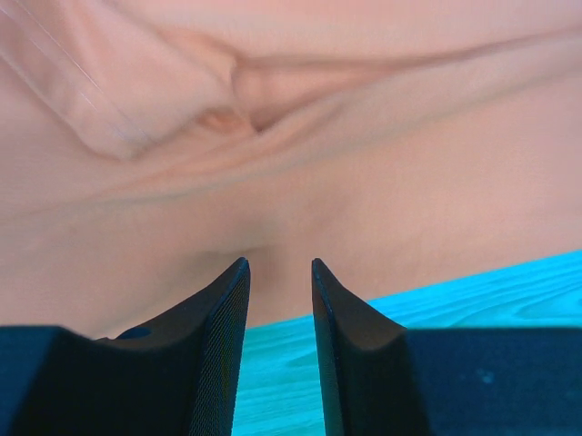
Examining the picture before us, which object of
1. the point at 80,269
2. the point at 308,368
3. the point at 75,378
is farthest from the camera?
the point at 308,368

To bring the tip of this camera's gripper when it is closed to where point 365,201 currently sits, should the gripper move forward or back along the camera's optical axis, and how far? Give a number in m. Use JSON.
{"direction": "forward", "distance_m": 0.031}

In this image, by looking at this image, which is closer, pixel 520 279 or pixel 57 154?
pixel 57 154

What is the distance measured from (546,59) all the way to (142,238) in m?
0.216

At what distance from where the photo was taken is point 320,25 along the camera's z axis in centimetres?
14.7

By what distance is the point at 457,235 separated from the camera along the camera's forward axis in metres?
0.195

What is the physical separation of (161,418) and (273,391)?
0.153 m

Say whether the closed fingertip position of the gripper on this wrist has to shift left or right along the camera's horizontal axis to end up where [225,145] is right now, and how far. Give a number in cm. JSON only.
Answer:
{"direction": "left", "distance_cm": 2.4}

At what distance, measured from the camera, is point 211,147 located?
15.8 centimetres

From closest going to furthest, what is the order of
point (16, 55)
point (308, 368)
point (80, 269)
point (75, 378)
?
point (75, 378)
point (16, 55)
point (80, 269)
point (308, 368)

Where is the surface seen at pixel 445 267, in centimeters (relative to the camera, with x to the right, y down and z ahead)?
(8.5, 2.5, 19.9)

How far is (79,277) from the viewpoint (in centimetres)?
16.7

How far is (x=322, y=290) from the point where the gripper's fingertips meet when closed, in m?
0.045

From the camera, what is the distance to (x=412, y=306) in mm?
201

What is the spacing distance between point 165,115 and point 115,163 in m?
0.032

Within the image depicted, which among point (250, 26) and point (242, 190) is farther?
point (242, 190)

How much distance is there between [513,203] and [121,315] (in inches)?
8.48

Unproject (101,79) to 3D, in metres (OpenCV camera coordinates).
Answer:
(-0.075, -0.056, 0.139)

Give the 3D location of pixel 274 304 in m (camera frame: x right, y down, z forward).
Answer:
(-0.010, 0.043, 0.186)

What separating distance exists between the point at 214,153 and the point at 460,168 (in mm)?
125

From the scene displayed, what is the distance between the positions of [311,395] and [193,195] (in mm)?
132

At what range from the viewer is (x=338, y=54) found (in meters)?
0.153

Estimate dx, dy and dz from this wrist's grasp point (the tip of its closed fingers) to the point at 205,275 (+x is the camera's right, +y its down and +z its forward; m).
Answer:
(-0.037, 0.008, 0.026)

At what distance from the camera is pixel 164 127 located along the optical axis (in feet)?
0.480

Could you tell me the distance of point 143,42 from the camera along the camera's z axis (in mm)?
135

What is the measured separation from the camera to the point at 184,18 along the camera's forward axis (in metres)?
0.137

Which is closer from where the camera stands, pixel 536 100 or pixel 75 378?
pixel 75 378
